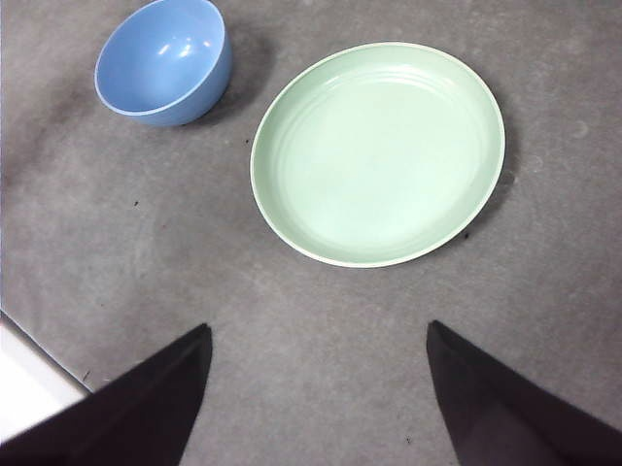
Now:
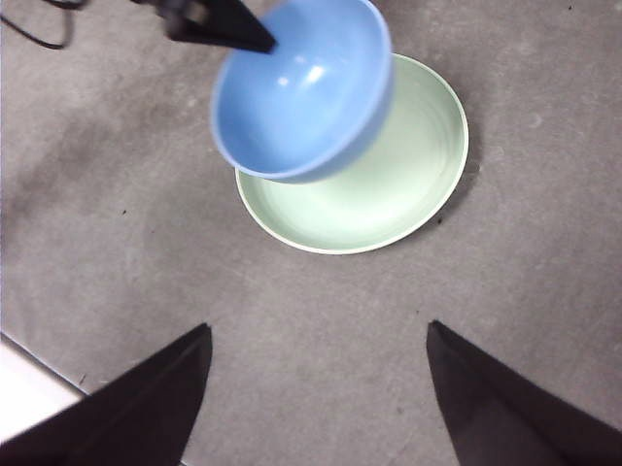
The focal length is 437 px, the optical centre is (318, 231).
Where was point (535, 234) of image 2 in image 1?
[572, 258]
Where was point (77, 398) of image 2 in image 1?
[80, 395]
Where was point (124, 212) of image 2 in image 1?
[136, 203]
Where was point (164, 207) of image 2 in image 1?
[176, 201]
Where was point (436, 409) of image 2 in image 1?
[449, 442]
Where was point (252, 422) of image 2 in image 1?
[253, 437]
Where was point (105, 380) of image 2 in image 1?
[108, 378]
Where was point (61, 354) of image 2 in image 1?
[67, 348]
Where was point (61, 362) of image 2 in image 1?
[67, 356]
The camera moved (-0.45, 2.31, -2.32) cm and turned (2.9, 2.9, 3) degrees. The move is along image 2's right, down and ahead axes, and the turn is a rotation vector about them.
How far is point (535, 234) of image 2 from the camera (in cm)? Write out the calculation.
In image 1: (572, 258)
Lens distortion: small
Corrected for the turn = (572, 258) rotated by (-2.9, -2.9, -3) degrees = (546, 267)
Disparity in y = 267 - 234 = 33 px
Pixels from centre = 267 - 231 = 36 px
Depth = (focal length * move down - pixels from centre * move ahead) / disparity = (437 * 2.31 - 36 * (-2.32)) / 33 = (1009.47 - (-83.52)) / 33 = 1092.99 / 33 = 33.1 cm
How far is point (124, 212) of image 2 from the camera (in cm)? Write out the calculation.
In image 1: (136, 203)
Lens distortion: small
Corrected for the turn = (136, 203) rotated by (-2.9, -2.9, -3) degrees = (109, 235)
Disparity in y = 235 - 212 = 23 px
Pixels from centre = 235 - 231 = 4 px
Depth = (focal length * move down - pixels from centre * move ahead) / disparity = (437 * 2.31 - 4 * (-2.32)) / 23 = (1009.47 - (-9.28)) / 23 = 1018.75 / 23 = 44.3 cm
